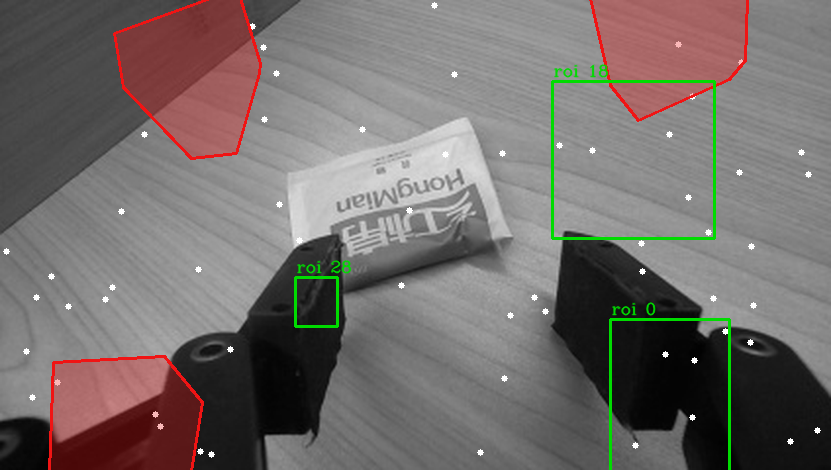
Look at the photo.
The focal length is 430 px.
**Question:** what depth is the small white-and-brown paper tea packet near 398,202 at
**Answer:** approximately 12.4 centimeters

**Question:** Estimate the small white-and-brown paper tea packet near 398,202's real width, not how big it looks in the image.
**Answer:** approximately 6.0 centimeters

